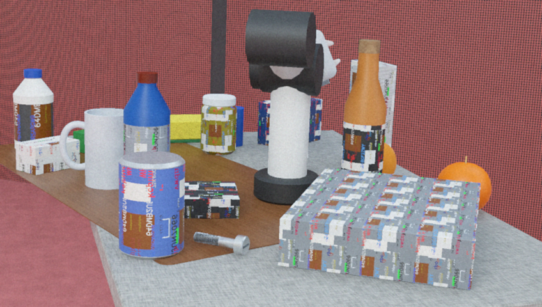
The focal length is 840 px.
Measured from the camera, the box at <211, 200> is 108.9 cm away.
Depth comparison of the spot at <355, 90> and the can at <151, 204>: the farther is the spot at <355, 90>.
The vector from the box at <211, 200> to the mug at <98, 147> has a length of 21.6 cm.
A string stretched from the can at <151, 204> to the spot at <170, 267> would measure 7.2 cm.
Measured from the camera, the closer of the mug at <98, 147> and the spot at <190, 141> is the mug at <98, 147>.
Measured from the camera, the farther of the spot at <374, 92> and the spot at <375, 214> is the spot at <374, 92>.
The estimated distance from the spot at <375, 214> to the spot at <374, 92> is 27.1 cm.
